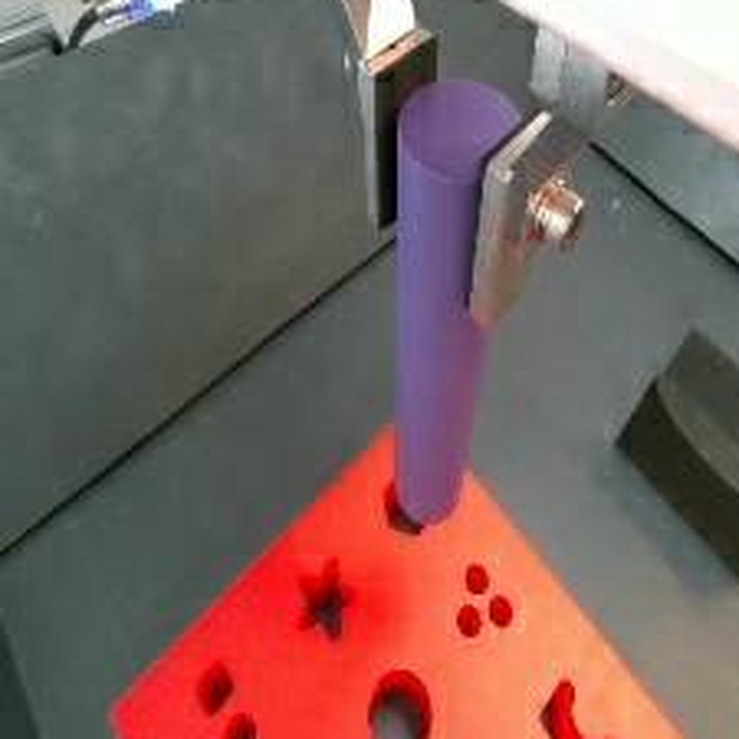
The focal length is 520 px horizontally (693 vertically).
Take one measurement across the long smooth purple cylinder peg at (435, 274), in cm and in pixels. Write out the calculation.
Actual span ≈ 15.6 cm
Edge pixels: (401, 507), (465, 79)
Apparent span = √((465 - 401)² + (507 - 79)²) = 433 px
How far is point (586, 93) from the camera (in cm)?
11.0
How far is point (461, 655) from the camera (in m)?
0.300
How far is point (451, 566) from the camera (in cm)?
32.3
